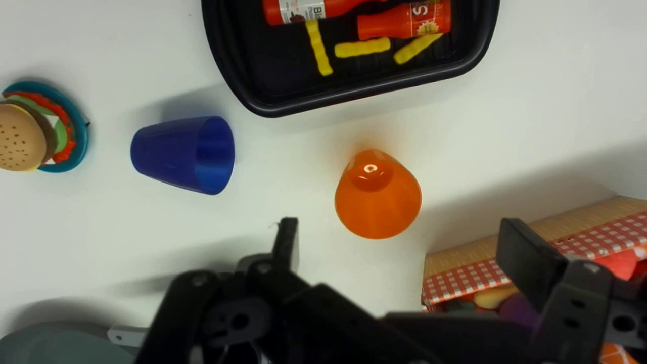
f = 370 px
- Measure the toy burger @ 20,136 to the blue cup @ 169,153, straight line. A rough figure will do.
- 14 cm or so.
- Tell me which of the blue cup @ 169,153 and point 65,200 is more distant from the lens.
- Point 65,200, by depth.
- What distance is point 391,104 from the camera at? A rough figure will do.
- Close to 38 cm.
